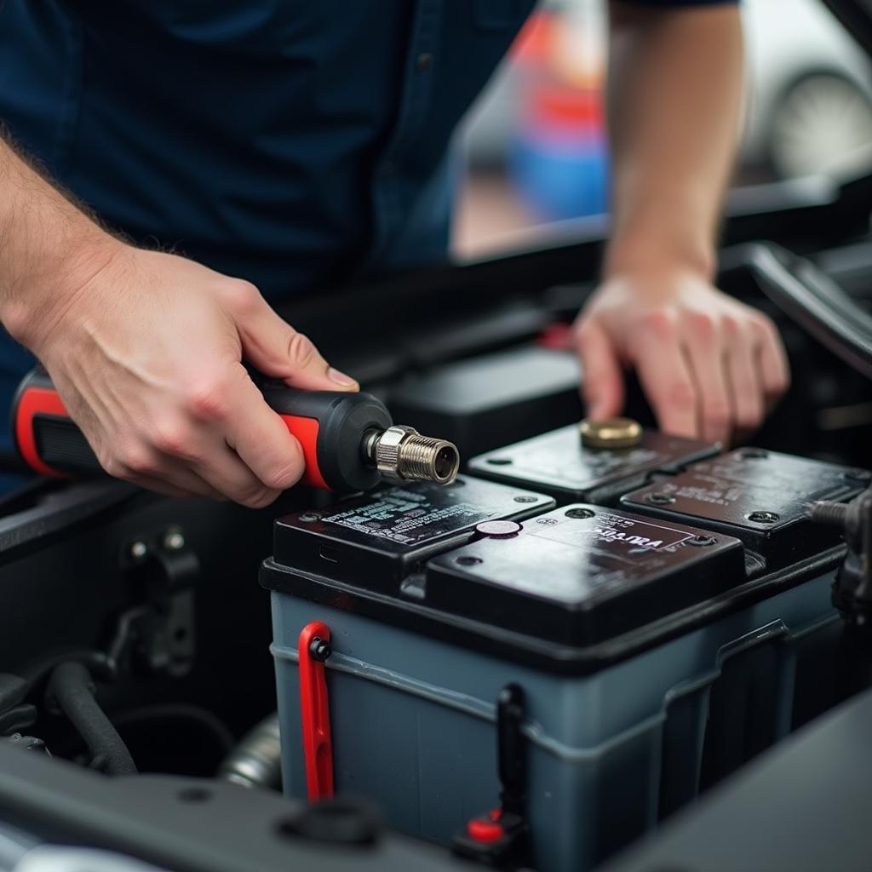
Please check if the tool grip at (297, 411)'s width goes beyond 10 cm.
no

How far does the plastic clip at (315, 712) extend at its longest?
The object referred to as the plastic clip at (315, 712) is roughly 7.2 cm long.

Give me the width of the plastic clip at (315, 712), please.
The true width of the plastic clip at (315, 712) is 1.1 cm.

